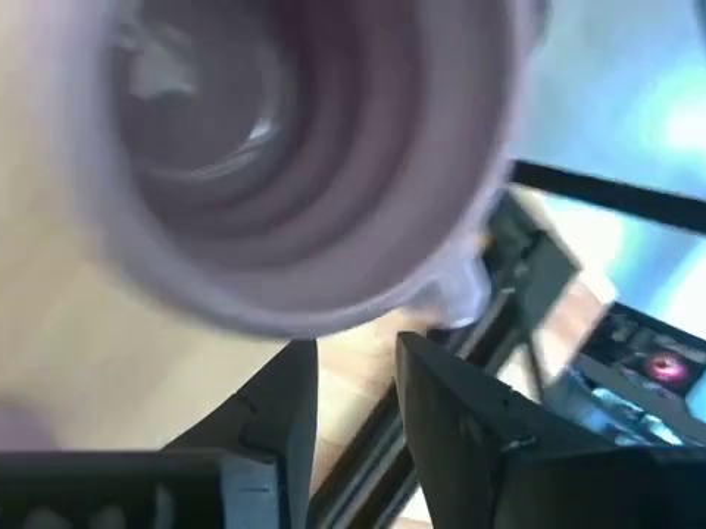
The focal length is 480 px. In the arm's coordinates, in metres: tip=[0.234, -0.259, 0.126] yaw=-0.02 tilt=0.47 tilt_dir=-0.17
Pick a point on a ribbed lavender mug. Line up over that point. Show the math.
Ribbed lavender mug: at (277, 131)
Spot straight below the gripper: (230, 226)
Gap right in the picture ≈ 0.016 m
Gap up in the picture ≈ 0.036 m
Picture right, in the arm's axes = (cos(yaw), sin(yaw)) = (cos(-0.02), sin(-0.02)) = (1.000, -0.020)
Picture up, in the arm's axes = (-sin(yaw), cos(yaw)) = (0.020, 1.000)
Move = gap right * picture right + gap up * picture up = 0.016 * (1.000, -0.020) + 0.036 * (0.020, 1.000) = (0.017, 0.036) m
New position = tip + move = (0.234, -0.259) + (0.017, 0.036) = (0.251, -0.223) m
Length of the move = sqrt(0.017^2 + 0.036^2) = 0.040 m
Lined up before the move (within 0.02 m)? 0.040 >= 0.02, so no
